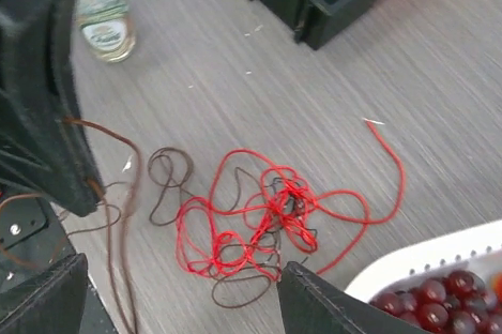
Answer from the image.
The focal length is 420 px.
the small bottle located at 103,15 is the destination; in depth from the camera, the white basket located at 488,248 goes farther
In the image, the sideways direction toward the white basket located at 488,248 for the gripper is right.
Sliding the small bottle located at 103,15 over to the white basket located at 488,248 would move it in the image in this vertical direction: down.
